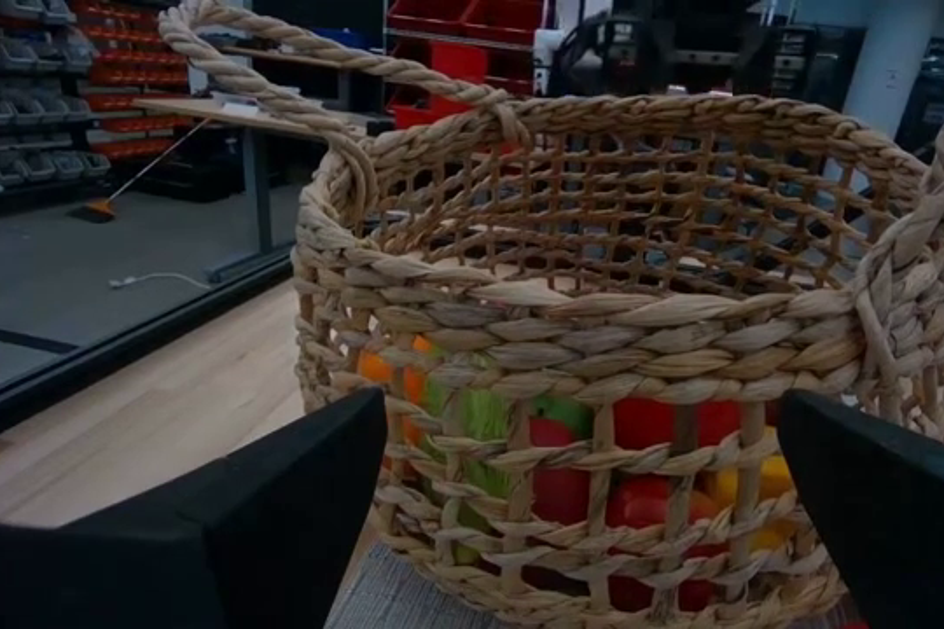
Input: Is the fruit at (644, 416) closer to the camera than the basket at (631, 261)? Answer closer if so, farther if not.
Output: closer
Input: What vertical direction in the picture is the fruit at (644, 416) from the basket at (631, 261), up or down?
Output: down
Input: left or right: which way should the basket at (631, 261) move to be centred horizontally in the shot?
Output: left
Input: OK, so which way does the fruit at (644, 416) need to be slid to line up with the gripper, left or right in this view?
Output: left
